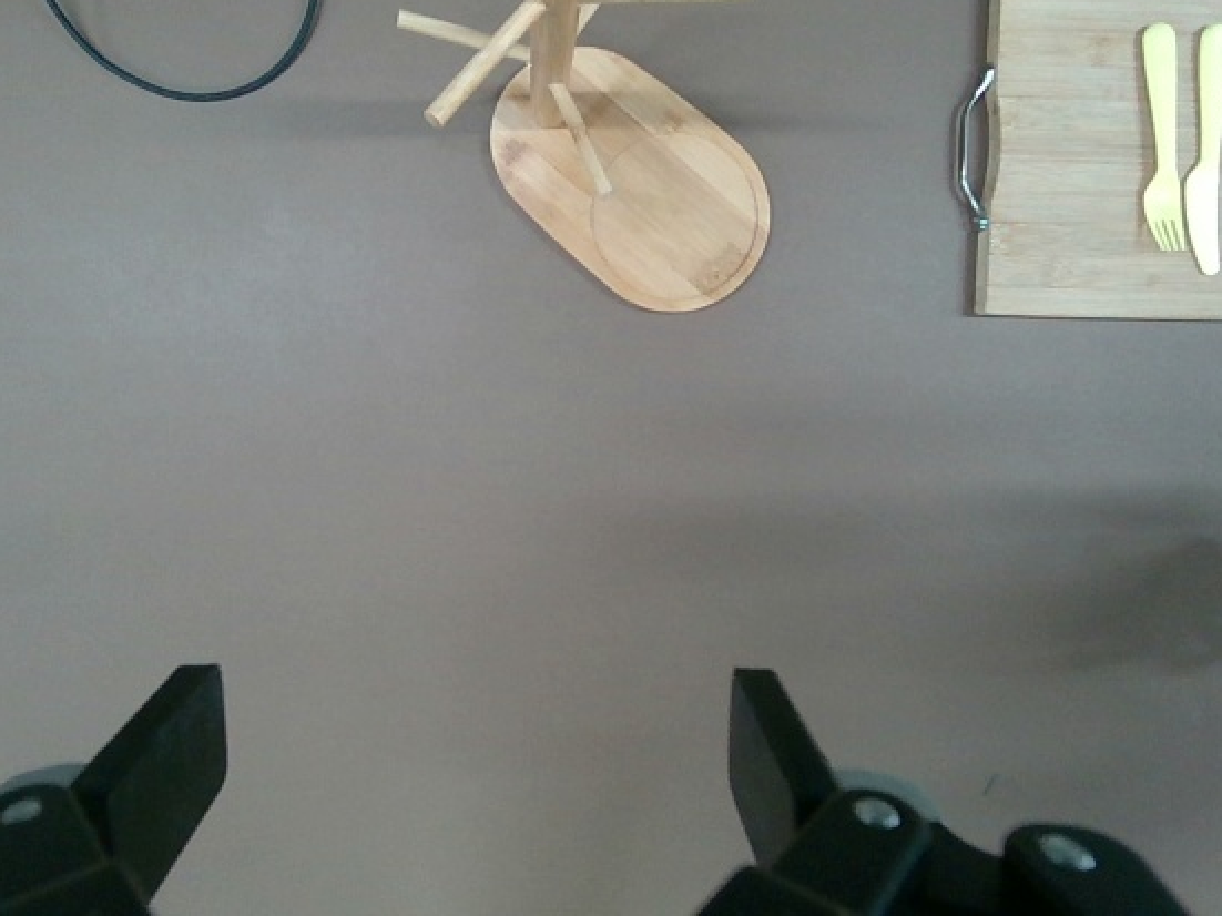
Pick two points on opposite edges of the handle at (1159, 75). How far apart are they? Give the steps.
True size ~ 10.1 cm
Edge pixels: (1159, 23), (1159, 169)
Size in pixels = 169 - 23 = 146 px
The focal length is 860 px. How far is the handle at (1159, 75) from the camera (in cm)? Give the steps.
Depth = focal length * true size / size in pixels = 860 * 10.1 / 146 = 59.5 cm
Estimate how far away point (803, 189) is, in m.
0.626
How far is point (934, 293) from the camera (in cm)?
63.1
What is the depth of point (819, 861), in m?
0.095
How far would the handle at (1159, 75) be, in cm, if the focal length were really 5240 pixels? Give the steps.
Depth = focal length * true size / size in pixels = 5240 * 10.1 / 146 = 362.5 cm
